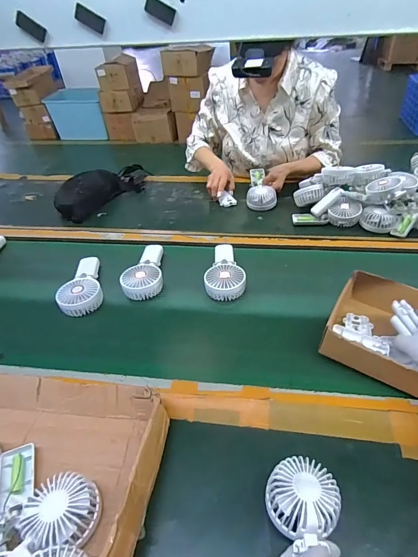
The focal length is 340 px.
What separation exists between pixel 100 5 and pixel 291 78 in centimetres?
89.0

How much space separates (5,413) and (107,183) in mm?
777

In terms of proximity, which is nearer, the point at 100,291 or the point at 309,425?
the point at 309,425

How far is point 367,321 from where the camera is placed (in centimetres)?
61.4

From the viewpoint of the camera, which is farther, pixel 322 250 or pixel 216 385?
pixel 322 250

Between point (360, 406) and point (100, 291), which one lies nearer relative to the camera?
point (360, 406)

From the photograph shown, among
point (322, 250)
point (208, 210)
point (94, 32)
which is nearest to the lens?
point (94, 32)

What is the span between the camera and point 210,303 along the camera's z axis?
0.738 metres

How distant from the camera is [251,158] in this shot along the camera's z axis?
3.673ft

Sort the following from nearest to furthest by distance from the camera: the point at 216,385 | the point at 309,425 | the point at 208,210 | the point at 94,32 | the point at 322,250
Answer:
the point at 94,32, the point at 309,425, the point at 216,385, the point at 322,250, the point at 208,210

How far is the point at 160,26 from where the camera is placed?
268 millimetres

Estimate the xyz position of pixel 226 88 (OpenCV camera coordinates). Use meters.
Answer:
(0.059, -0.600, 1.086)

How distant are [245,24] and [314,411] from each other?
48.5 centimetres

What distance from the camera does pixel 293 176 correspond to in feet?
3.575

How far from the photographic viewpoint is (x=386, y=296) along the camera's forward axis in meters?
0.629

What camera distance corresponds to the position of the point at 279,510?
394 mm

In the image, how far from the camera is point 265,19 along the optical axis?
25.3 cm

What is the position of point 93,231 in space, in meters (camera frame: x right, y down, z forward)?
(-0.325, -0.135, 0.994)

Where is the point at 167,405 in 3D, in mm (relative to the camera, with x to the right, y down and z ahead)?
(-65, 201, 539)

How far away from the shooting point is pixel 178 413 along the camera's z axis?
53.1cm

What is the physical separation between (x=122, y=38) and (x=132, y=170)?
0.987 metres

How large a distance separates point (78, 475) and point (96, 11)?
505 millimetres

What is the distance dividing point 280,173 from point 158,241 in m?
0.436
